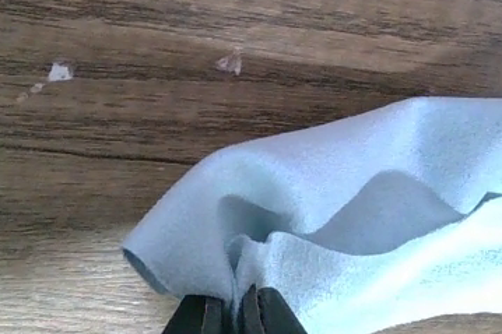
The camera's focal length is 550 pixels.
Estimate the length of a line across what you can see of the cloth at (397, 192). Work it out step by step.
Actual span: about 4.7 cm
Edges: (389, 106), (411, 320)
Apparent span = sqrt((411 - 389)^2 + (320 - 106)^2) = 215 px
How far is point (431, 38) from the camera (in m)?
0.123
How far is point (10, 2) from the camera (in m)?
0.097
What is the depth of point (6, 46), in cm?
9.9
